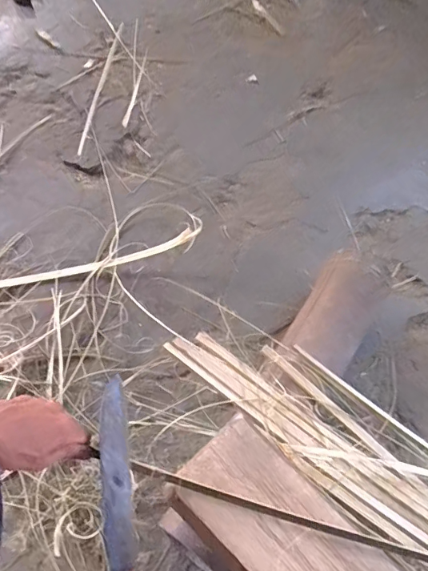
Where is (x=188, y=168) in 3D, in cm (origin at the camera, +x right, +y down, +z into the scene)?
(-5.2, -21.0, 87.2)

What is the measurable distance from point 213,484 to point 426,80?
1019 mm

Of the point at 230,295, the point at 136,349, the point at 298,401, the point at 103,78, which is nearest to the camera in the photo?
the point at 298,401

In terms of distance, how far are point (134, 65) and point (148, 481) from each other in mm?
833

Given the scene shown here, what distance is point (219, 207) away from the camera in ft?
2.751

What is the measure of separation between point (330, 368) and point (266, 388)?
103mm

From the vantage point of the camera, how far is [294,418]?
545 mm

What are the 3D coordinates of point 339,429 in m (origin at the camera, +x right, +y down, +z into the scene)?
(0.150, 0.178, 0.545)

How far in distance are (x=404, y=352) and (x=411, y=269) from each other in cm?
16.3

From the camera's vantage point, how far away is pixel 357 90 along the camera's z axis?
1052 mm

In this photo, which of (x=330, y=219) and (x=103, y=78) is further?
(x=103, y=78)

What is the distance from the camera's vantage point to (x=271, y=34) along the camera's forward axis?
109.9cm

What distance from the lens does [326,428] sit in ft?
1.776

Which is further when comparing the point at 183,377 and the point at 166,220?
the point at 166,220

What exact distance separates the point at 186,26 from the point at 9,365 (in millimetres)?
847

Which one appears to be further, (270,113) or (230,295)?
(270,113)

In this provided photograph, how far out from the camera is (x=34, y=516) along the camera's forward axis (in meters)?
0.520

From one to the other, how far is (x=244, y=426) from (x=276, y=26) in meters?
0.968

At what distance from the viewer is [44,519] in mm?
521

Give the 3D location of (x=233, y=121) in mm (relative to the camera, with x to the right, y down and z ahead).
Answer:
(32, -315, 948)

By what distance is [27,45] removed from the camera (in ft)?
3.210

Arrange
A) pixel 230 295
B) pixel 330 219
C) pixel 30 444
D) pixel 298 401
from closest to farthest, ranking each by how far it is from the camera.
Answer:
pixel 30 444 < pixel 298 401 < pixel 230 295 < pixel 330 219

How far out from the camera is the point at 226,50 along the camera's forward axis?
104.4 centimetres
